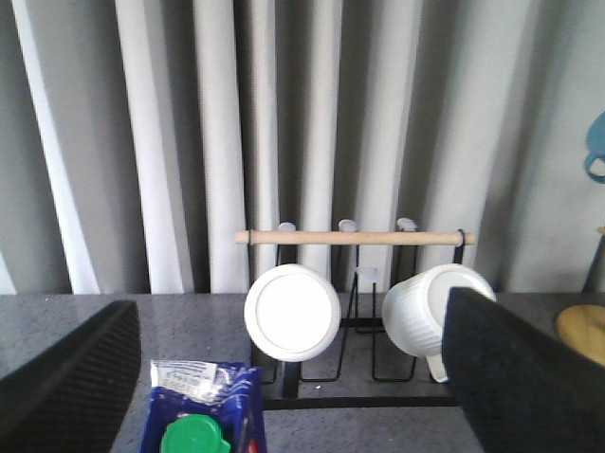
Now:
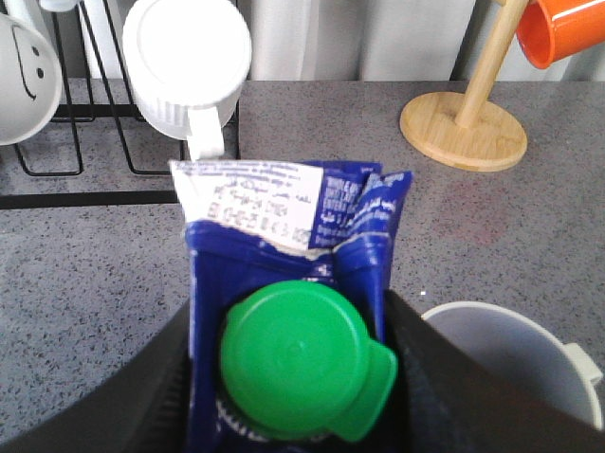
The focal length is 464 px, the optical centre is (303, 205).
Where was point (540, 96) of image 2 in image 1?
out of view
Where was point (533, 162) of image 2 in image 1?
out of view
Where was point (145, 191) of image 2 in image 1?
[386, 396]
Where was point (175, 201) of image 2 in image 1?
[410, 405]
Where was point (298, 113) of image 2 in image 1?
hidden
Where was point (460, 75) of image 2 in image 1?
[590, 288]
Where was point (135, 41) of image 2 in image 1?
[428, 302]
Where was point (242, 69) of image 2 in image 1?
hidden
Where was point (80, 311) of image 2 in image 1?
out of view
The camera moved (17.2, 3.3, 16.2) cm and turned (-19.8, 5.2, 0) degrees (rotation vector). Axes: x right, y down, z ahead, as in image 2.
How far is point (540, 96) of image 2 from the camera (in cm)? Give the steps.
Same point in image 1: out of view, so can't triangulate
Depth by eye ≈ 56.1 cm
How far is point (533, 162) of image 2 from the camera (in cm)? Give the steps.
Same point in image 1: out of view, so can't triangulate
Depth by eye ≈ 46.2 cm
